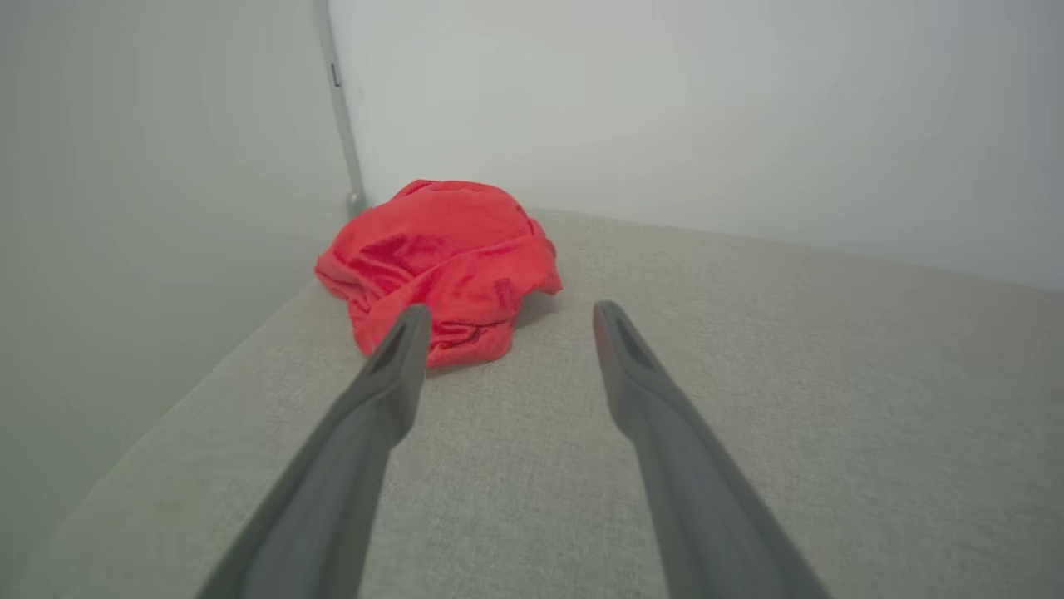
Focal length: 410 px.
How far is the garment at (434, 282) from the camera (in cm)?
29.7
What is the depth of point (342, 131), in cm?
72.1
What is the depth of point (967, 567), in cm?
17.3
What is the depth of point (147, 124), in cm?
42.2
